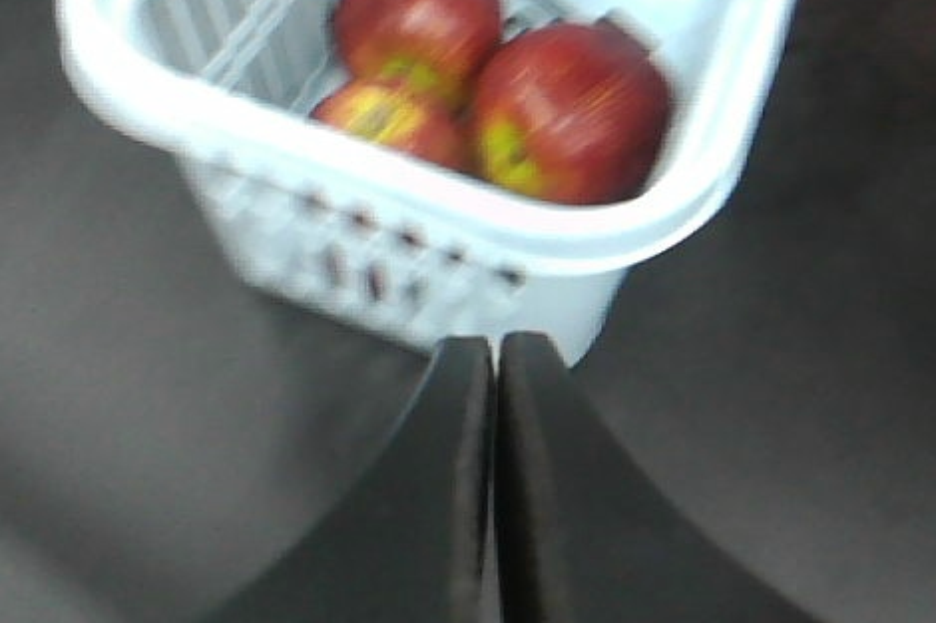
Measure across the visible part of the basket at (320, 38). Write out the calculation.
Actual size: about 19.5 cm
Edge pixels: (62, 38), (781, 38)
Apparent size = 781 - 62 = 719 px
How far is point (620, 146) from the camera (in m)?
0.36
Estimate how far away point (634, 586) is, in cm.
6.9
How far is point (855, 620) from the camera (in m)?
0.34
